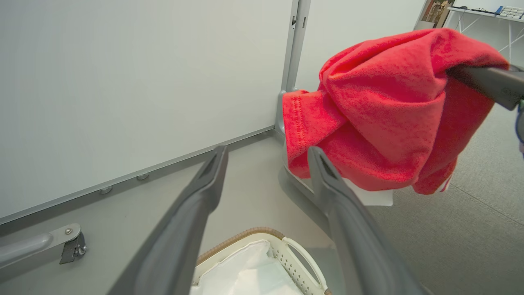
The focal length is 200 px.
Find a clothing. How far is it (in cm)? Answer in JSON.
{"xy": [388, 111], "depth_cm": 15.4}
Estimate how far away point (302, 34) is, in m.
0.735
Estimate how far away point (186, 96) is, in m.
0.591
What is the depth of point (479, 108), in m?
0.152
